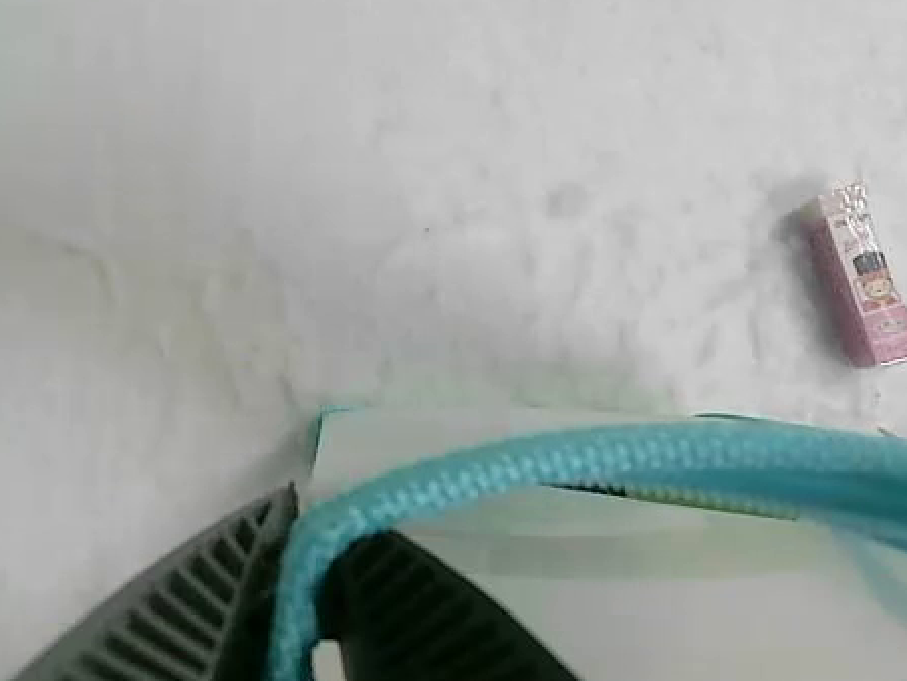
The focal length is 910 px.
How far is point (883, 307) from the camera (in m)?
0.30
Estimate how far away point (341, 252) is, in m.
0.30
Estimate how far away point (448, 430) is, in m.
0.29
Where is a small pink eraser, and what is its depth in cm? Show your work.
Pixel: (863, 275)
Edge pixels: (826, 194), (888, 362)
Span in pixels = √((888 − 826)² + (362 − 194)²) = 179 px
Physical span ≈ 5.8 cm
Distance = focal length × physical span ÷ span in pixels = 910 × 5.8 ÷ 179 = 29.5 cm
